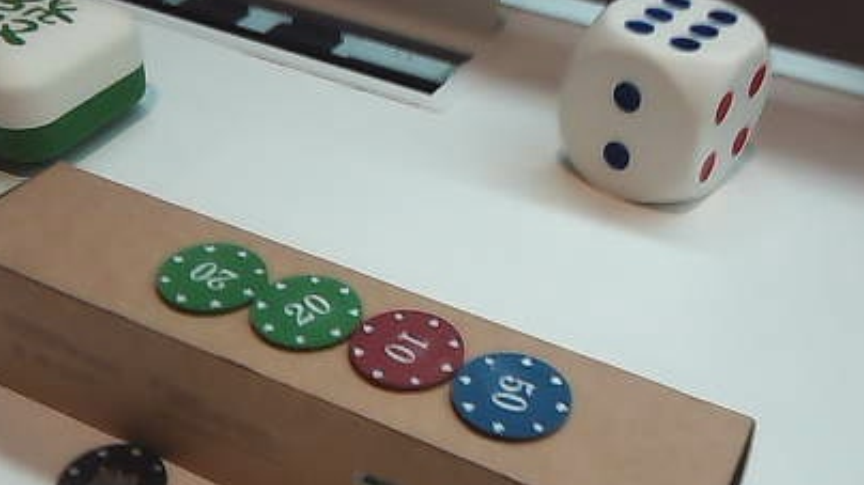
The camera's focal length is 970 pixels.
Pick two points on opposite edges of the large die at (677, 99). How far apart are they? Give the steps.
Physical span ~ 10.5 cm
Opposite edges: (570, 64), (756, 126)
Span in pixels = sqrt((756 - 570)**2 + (126 - 64)**2) = 196 px
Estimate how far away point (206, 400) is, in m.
0.332
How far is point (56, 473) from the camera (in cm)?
36.0
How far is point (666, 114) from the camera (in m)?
0.469
